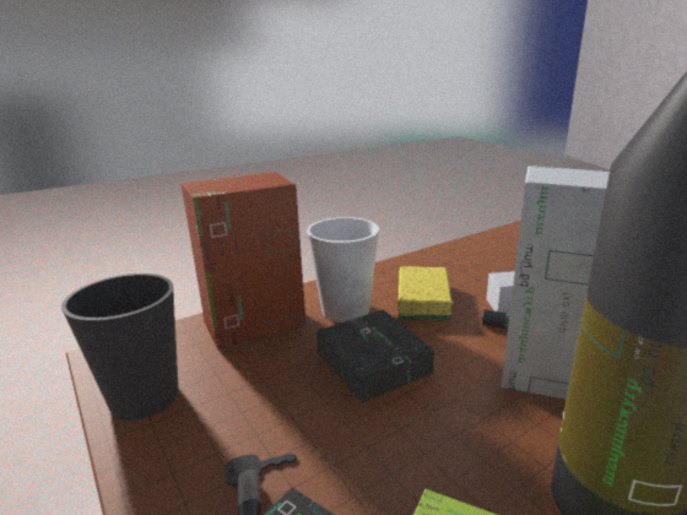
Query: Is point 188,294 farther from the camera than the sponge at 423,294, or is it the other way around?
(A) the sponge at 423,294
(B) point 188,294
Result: B
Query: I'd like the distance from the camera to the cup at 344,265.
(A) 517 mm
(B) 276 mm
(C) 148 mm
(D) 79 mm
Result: A
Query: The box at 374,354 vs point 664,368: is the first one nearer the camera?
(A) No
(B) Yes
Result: A
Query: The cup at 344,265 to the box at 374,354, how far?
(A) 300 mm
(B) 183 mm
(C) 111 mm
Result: C
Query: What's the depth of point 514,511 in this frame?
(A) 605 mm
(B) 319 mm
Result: B
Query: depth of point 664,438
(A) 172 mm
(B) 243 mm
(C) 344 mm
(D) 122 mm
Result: B
